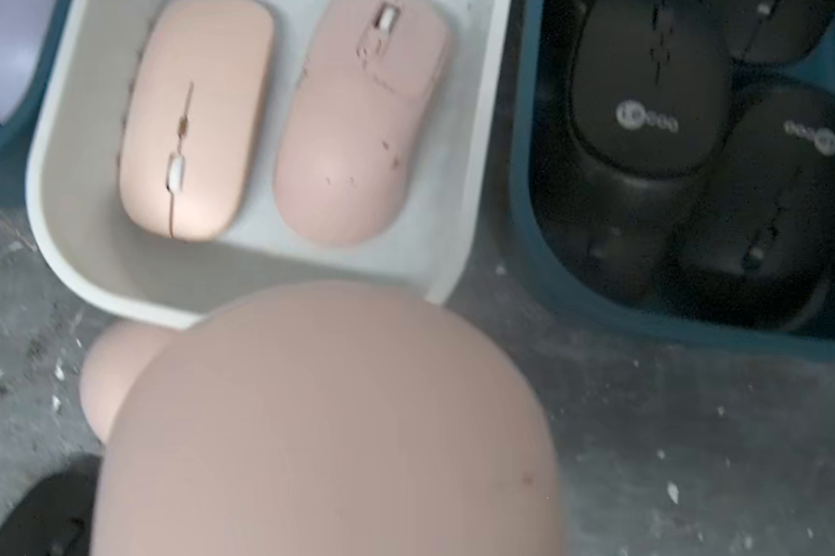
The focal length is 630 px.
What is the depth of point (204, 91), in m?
0.265
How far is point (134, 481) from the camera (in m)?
0.072
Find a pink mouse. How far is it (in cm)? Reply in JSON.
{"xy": [382, 41], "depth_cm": 25.8}
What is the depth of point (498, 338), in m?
0.272
